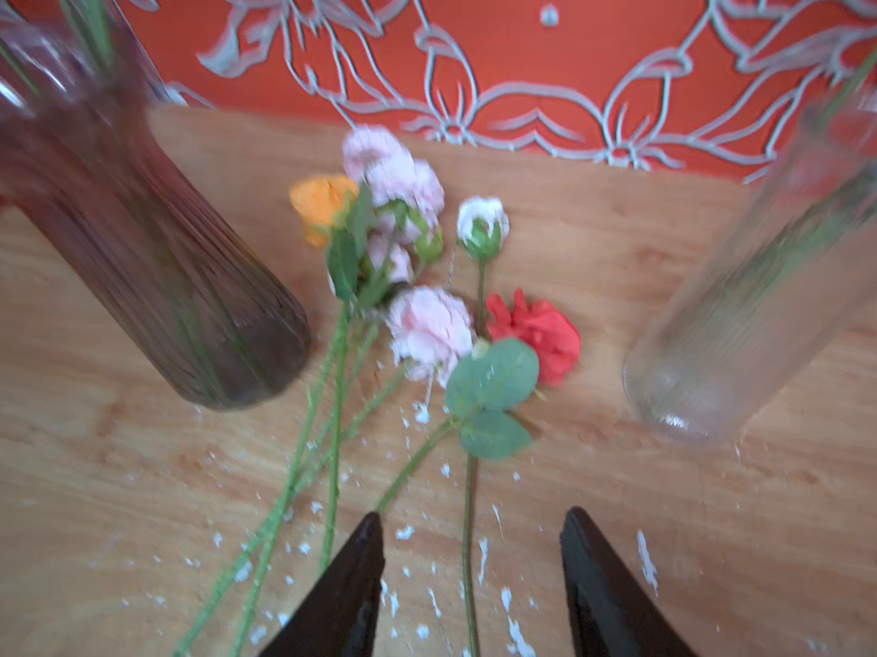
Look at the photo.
(1) Which direction should the vase at (58,147) be pushed, away from the camera or toward the camera, so it ends up the same distance from the lens as the red bloom at (537,322)?
a. toward the camera
b. away from the camera
Solution: b
(2) Suppose the robot picks up the orange-yellow bloom at (322,197), then the red bloom at (537,322). Which way does its hand move between the picks, left or right?
a. right
b. left
Solution: a
(3) If the image were spun a whole turn in its own plane, would the vase at (58,147) lie to the right or left of the red bloom at (537,322)?
a. left
b. right
Solution: a
(4) With the camera turned upside down around its lens axis, which side of the vase at (58,147) would the orange-yellow bloom at (322,197) be on, right or left?
a. right
b. left
Solution: b
(5) Rebuilding this photo as paper cutout layers, should the orange-yellow bloom at (322,197) be placed behind the vase at (58,147)?
a. no
b. yes
Solution: b
